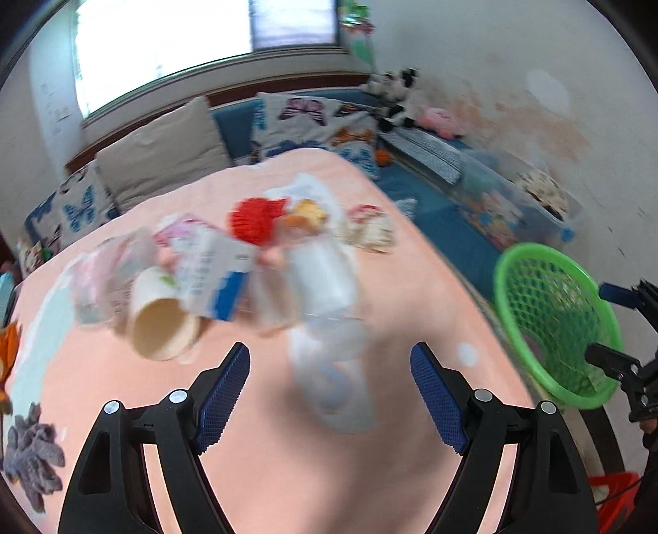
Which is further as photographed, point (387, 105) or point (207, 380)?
point (387, 105)

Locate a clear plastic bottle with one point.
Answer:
(321, 288)

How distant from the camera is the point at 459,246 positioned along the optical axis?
0.725 m

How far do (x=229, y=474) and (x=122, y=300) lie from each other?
0.197 meters

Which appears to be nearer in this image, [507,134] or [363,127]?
[507,134]

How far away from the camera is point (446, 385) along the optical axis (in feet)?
0.256

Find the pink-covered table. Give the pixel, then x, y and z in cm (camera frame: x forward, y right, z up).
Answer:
(370,473), at (14.5, 3.1, -14.3)

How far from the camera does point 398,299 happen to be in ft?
0.813

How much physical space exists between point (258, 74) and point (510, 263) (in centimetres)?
187.9

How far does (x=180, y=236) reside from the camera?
264mm

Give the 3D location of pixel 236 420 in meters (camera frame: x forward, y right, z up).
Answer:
(0.173, -0.074, -0.115)

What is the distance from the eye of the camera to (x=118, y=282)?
7.43 inches

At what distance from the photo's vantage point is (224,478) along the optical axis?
13.8cm

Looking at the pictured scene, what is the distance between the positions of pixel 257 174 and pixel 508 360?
0.489 m

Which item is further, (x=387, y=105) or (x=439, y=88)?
(x=387, y=105)

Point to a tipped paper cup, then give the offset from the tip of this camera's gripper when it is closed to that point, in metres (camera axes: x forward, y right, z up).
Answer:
(163, 325), offset (0.071, -0.158, -0.009)

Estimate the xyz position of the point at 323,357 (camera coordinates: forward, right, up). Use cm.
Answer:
(21.2, -0.5, -6.7)

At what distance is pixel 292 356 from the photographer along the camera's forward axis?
21.3 cm

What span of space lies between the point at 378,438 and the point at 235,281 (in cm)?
16.1

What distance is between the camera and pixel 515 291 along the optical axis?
1.158 feet

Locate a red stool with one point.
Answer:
(613, 489)

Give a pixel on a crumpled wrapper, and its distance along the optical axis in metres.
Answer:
(368, 228), 0.264 metres
